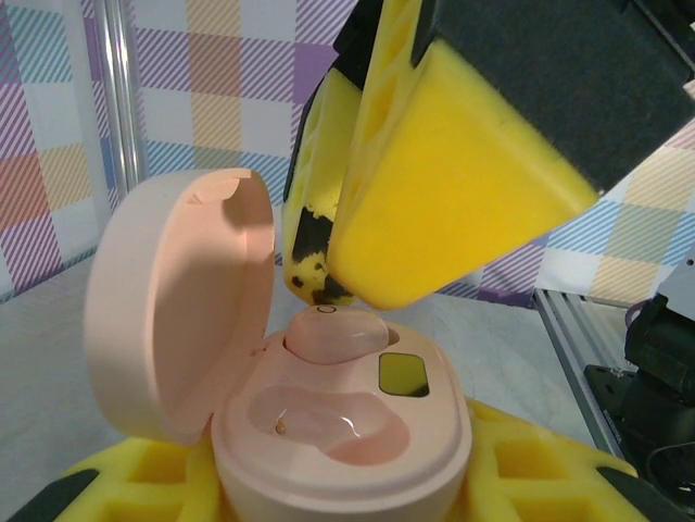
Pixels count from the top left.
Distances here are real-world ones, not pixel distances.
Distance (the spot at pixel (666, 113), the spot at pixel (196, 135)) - 0.759 metres
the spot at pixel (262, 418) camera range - 0.065 metres
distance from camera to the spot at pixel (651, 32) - 0.065 metres
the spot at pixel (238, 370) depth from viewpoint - 0.077 metres
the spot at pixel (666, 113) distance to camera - 0.064 metres
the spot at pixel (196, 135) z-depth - 0.733 metres
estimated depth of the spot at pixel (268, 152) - 0.722 metres
